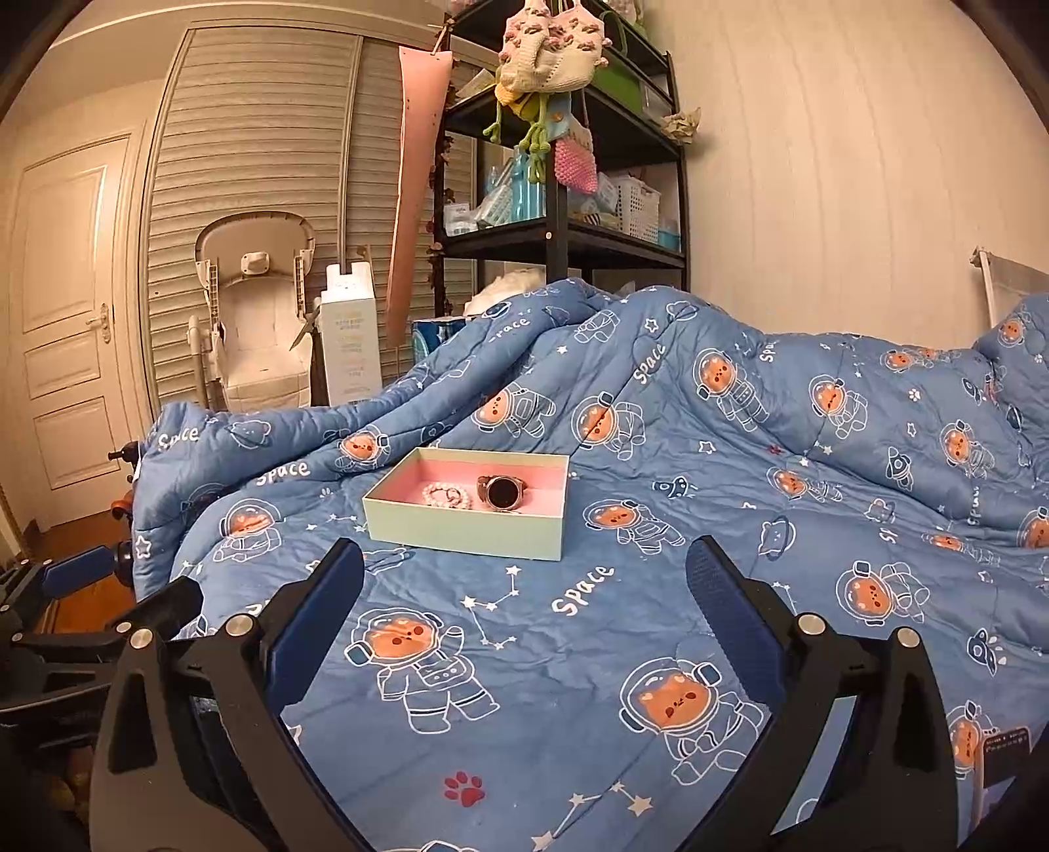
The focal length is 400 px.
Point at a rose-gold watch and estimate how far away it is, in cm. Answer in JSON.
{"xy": [500, 492], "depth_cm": 45.1}
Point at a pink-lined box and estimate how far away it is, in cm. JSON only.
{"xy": [398, 516], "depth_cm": 37.3}
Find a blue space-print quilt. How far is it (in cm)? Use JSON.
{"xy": [486, 705], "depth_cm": 20.2}
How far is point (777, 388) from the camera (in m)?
0.514
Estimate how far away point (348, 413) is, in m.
0.545
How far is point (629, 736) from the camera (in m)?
0.178
